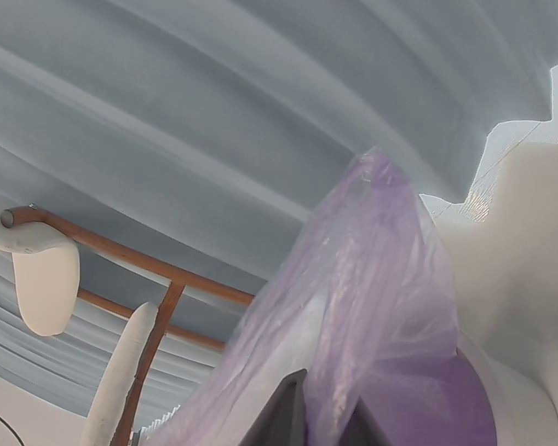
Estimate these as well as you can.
between pixel 249,112 and pixel 436,15 which is further from camera
Answer in a sentence. Of the two, pixel 249,112 and pixel 436,15, the farther is pixel 249,112.
I wonder if pixel 256,277 is further away from the camera than pixel 98,409. Reply YES or NO. YES
Given pixel 84,293 and pixel 510,17, return the one closer to the camera. Answer in a sentence. Between pixel 510,17 and pixel 84,293, the nearer to the camera turns out to be pixel 510,17.
Estimate how far pixel 84,293 lies from pixel 98,409 in the physical scene. Answer in a sentence. The direct distance between pixel 98,409 and pixel 84,293 works out to 0.445 m.
From where this photo was taken, how far away is pixel 248,114? Answer in a sentence. From the viewpoint of this photo, pixel 248,114 is 0.445 m away.
Could you tell me how far apart pixel 249,112 and pixel 510,17 really are? Tell me briefly. Straight-line distance, pixel 249,112 to pixel 510,17: 0.429 m.
